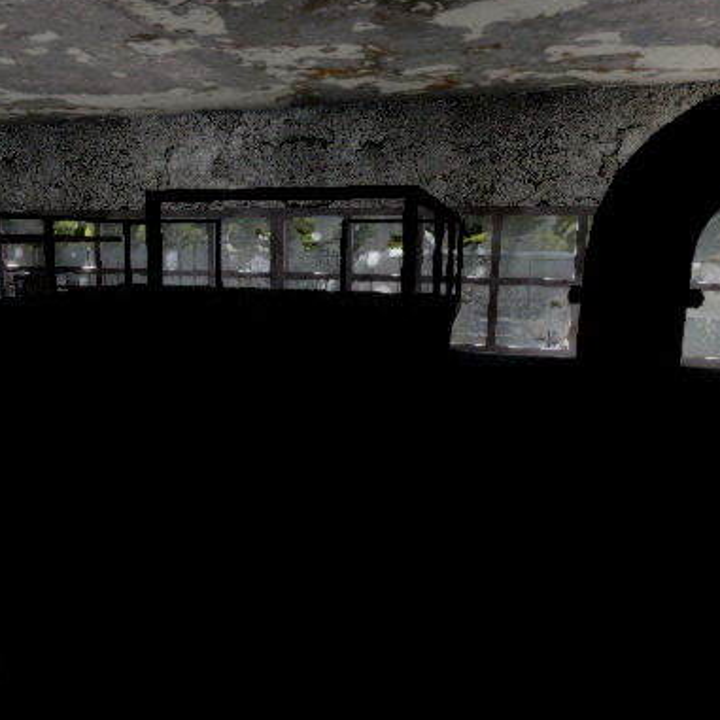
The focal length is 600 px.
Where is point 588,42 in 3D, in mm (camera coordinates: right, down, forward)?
(2719, -3884, 7517)

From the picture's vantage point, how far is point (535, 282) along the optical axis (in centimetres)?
1055

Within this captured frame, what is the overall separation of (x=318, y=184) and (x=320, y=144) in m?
0.70

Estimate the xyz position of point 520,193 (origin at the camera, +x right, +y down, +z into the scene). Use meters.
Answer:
(2.60, -2.81, 10.28)

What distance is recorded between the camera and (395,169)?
10600 millimetres

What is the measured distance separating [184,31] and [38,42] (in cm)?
194

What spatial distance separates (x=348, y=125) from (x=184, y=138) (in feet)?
10.7

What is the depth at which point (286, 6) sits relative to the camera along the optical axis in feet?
19.9

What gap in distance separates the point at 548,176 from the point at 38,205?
10.2 metres

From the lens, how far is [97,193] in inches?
468

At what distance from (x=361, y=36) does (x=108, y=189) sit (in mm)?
7037

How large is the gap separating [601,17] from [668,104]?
360 centimetres

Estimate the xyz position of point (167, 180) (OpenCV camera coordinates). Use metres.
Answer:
(-3.87, -3.60, 11.51)

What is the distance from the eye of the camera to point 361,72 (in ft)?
28.2

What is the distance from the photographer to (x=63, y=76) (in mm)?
8431

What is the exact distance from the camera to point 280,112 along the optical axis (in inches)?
426

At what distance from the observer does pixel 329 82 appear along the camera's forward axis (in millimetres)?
9089

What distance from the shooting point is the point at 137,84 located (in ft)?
29.4
